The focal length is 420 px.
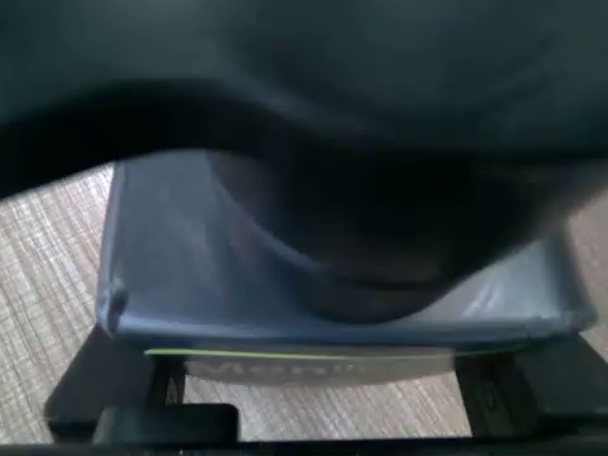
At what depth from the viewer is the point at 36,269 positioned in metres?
0.124

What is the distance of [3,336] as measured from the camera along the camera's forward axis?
0.114m

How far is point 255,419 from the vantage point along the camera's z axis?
0.130 m

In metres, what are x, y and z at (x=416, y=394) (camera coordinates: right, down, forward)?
(0.040, 0.060, 0.152)

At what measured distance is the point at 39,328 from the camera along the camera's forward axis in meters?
0.118

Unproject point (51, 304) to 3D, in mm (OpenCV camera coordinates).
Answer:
(-78, 24, 122)

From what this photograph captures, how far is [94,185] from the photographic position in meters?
0.142

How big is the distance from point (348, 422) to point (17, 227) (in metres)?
0.128

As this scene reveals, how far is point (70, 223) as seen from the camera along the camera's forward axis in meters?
0.134

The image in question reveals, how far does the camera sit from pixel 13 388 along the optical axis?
11.0 centimetres

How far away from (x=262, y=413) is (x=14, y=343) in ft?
0.256

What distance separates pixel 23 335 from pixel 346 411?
0.105 metres

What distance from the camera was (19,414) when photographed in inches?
4.26

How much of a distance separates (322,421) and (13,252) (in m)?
0.114
